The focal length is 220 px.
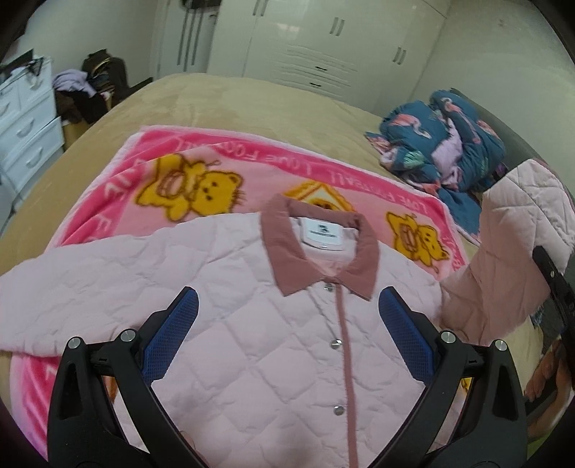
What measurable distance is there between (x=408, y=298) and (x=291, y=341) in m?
0.24

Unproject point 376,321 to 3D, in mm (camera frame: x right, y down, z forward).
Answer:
(146, 152, 321)

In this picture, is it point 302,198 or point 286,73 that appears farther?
point 286,73

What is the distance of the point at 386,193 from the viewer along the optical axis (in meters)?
0.64

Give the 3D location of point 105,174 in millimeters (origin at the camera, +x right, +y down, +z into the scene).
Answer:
(-414, -125, 364)

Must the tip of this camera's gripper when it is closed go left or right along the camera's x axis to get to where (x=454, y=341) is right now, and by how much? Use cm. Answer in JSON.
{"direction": "right", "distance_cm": 6.3}

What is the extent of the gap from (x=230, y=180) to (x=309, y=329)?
0.34 m

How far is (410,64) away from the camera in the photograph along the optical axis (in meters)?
1.76

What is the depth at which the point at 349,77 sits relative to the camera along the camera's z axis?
1.98 metres

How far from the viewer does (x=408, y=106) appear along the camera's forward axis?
0.91 metres

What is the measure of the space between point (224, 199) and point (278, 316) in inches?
10.05

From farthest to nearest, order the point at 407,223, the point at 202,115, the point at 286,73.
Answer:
the point at 286,73 → the point at 202,115 → the point at 407,223

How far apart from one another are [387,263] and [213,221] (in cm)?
33.6

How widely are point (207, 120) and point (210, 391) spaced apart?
758 mm

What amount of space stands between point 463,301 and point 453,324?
56 mm

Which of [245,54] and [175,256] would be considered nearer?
[175,256]

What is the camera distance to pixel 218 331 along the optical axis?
0.25 meters

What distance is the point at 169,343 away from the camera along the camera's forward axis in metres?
0.07

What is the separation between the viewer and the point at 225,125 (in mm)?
668

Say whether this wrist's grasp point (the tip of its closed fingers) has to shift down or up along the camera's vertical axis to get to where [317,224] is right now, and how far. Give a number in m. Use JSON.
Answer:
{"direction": "up", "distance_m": 0.045}

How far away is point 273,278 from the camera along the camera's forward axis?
0.33 m

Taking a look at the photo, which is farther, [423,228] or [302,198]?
[423,228]

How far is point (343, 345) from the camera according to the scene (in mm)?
283

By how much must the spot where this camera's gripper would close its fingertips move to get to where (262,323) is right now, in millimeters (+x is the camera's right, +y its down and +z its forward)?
(-34, 92, 146)

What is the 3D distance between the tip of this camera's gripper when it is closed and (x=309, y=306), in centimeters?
20.1

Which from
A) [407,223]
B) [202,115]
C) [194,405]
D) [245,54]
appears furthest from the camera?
[245,54]

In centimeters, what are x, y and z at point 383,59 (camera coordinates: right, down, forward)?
(107.8, -190.9, 176.7)
